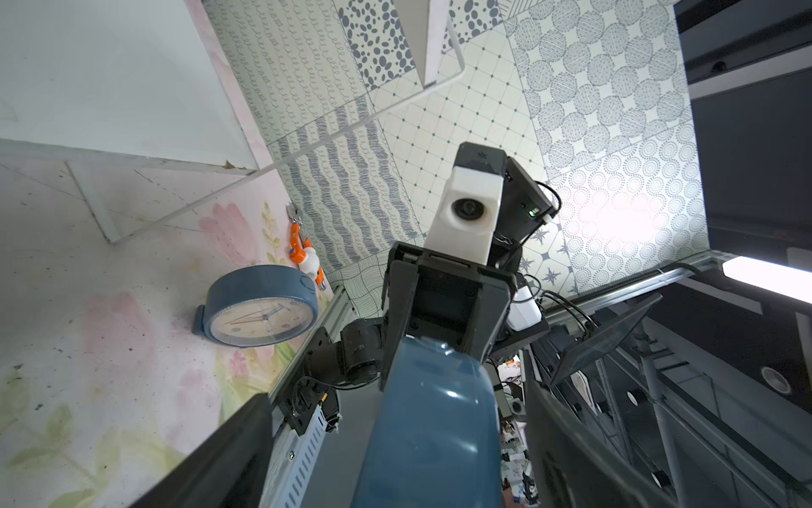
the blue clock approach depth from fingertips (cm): 19
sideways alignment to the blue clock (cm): left by 15
